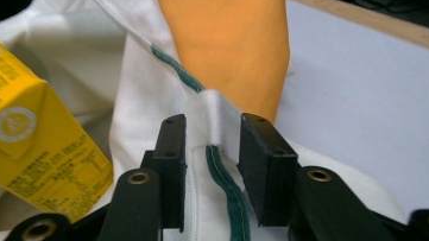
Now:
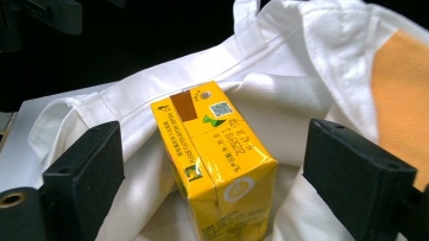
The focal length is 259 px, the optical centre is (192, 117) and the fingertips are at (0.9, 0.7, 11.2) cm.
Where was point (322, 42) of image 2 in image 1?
out of view
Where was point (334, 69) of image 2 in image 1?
out of view
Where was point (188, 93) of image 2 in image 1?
out of view
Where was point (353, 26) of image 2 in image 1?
out of view
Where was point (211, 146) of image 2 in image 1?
out of view
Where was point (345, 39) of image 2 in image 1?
out of view
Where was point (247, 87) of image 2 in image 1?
[37, 30]
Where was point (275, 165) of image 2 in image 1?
[45, 85]
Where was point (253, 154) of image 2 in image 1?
[18, 82]
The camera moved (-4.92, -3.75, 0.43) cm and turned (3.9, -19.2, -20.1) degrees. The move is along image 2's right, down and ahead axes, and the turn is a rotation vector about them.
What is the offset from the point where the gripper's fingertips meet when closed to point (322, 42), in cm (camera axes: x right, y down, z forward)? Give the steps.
Match in image 1: out of view, so can't triangulate
Depth by eye: about 13.6 cm
Right of the camera = (x - centre x) * depth / focal length = (322 - 192) * 13.6 / 259 = 6.8 cm
Down from the camera = (y - centre y) * depth / focal length = (42 - 117) * 13.6 / 259 = -3.9 cm
Offset = (right, down, depth) - fingertips = (6.8, -3.9, 13.6) - (0.9, 0.7, 11.2) = (5.9, -4.6, 2.4) cm
Is that point where the fingertips would close? no
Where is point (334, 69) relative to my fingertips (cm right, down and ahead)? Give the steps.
Match in image 1: out of view, so can't triangulate
Depth by eye: about 13.6 cm
Right of the camera = (x - centre x) * depth / focal length = (334 - 192) * 13.6 / 259 = 7.5 cm
Down from the camera = (y - centre y) * depth / focal length = (69 - 117) * 13.6 / 259 = -2.5 cm
Offset = (right, down, depth) - fingertips = (7.5, -2.5, 13.6) - (0.9, 0.7, 11.2) = (6.6, -3.2, 2.4) cm
Is that point where the fingertips would close? no
